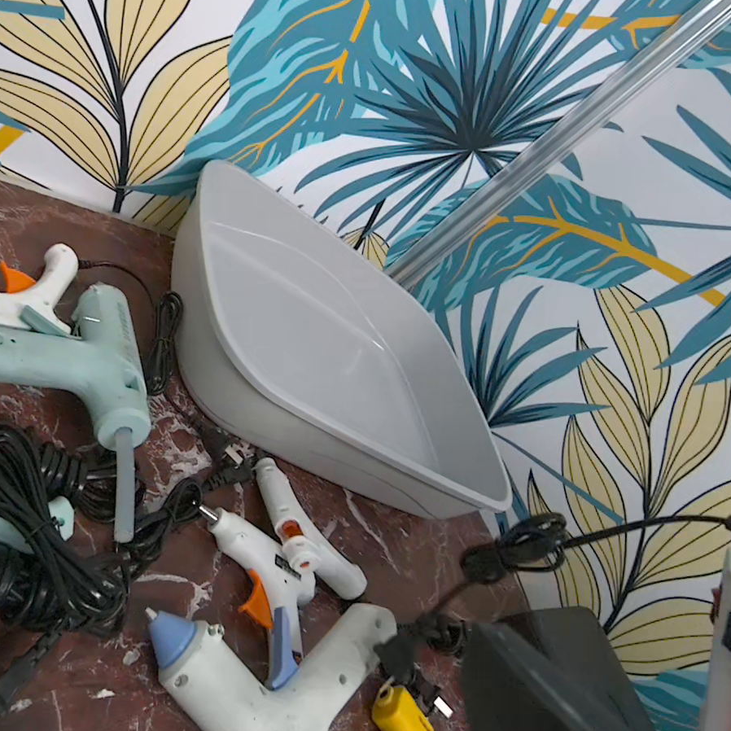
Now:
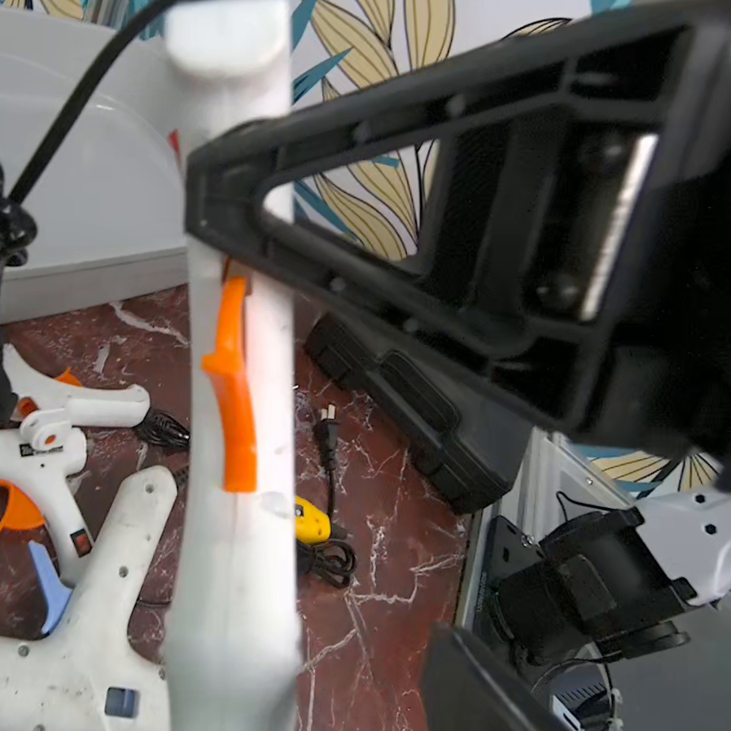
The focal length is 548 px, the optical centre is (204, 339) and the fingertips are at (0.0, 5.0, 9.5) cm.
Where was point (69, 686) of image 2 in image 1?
out of view
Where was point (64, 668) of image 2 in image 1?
[287, 726]
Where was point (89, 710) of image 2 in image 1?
out of view
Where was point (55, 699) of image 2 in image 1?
out of view
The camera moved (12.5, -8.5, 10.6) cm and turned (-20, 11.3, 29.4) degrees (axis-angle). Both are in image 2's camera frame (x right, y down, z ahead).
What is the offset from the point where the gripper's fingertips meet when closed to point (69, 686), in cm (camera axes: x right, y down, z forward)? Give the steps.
Same point in image 1: out of view, so can't triangulate
Depth ≈ 28.0 cm
Right of the camera ≈ -6.9 cm
Down from the camera ≈ 16.6 cm
From the fingertips = (right, down, depth) - fingertips = (-6.9, 16.6, 28.0) - (0.0, 5.0, 9.5) = (-6.9, 11.6, 18.5) cm
Would closing now pinch that exact spot? no
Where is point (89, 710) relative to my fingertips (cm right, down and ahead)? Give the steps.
Same point in image 1: out of view, so can't triangulate
Depth ≈ 27.8 cm
Right of the camera ≈ -5.8 cm
Down from the camera ≈ 17.6 cm
From the fingertips = (right, down, depth) - fingertips = (-5.8, 17.6, 27.8) - (0.0, 5.0, 9.5) = (-5.8, 12.6, 18.3) cm
Would closing now pinch that exact spot? no
